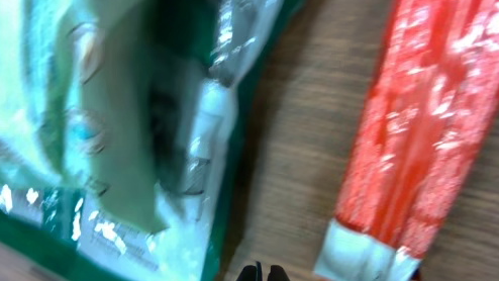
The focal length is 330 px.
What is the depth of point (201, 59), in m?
0.087
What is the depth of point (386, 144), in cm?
8.2
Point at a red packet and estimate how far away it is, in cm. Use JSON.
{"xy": [465, 20], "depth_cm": 6.8}
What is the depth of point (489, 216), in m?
0.091
